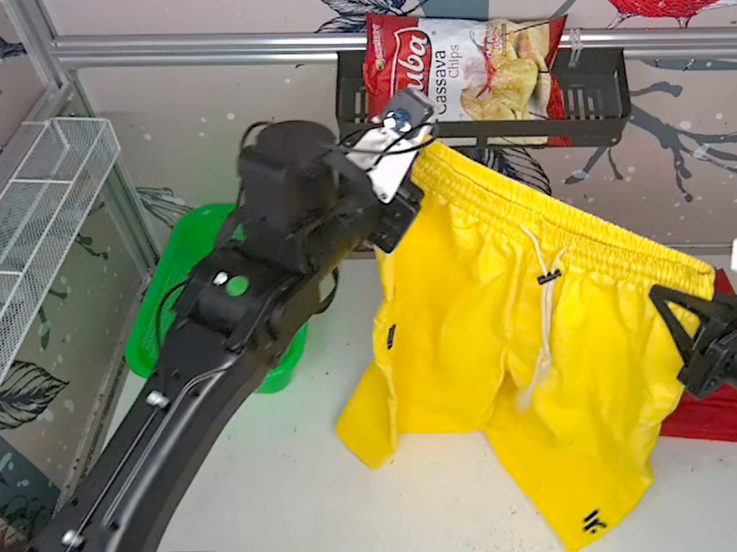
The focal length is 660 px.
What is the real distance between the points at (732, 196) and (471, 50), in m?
0.599
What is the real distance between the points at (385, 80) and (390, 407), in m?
0.441
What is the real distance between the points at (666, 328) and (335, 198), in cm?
33.3
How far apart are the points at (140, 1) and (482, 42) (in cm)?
47.3
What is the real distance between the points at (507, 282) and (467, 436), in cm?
34.0
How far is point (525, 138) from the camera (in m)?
0.914
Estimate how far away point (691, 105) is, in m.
1.054
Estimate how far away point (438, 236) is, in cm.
76.3
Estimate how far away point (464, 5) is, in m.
0.943
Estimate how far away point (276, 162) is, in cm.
45.1
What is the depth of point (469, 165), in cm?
64.2
